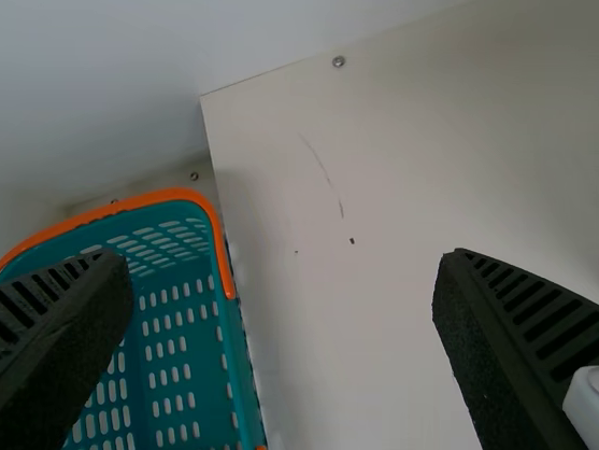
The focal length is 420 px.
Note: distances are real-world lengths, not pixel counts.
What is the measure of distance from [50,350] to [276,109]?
0.439 meters

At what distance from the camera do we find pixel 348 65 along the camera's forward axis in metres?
0.480

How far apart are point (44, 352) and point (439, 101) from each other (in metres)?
0.440

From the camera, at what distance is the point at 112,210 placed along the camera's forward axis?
476 mm

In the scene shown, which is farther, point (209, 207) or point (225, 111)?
point (225, 111)

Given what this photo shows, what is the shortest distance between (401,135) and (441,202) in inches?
3.36

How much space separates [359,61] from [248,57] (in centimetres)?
12.6

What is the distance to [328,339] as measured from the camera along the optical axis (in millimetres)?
405

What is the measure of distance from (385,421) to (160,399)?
1.066ft

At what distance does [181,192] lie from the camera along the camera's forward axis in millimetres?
447

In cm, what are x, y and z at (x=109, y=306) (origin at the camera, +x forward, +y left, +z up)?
(10.2, 4.6, -2.0)

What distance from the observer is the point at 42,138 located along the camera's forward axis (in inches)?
20.74

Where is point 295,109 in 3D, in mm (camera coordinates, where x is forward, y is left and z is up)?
(482, 5, 133)

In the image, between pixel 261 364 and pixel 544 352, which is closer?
pixel 544 352

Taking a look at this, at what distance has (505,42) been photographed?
0.440 metres

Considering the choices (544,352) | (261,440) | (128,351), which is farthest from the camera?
(128,351)

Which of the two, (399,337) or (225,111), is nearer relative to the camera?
(399,337)

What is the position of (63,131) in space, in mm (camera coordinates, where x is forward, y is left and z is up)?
(525, 292, 115)

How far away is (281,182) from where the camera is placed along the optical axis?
462 mm

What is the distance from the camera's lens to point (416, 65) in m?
0.459

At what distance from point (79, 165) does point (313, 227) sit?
1.213 feet

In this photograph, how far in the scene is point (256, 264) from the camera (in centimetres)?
44.4

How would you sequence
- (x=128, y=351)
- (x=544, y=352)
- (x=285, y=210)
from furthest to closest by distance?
(x=128, y=351) > (x=285, y=210) > (x=544, y=352)
